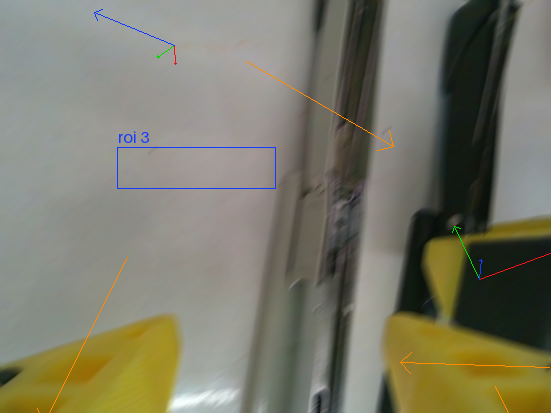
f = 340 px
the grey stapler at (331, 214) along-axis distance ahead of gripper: 5.0 cm
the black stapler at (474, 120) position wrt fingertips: right by 10.8 cm, then up by 3.4 cm, then forward by 12.0 cm
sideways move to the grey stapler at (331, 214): right by 2.0 cm
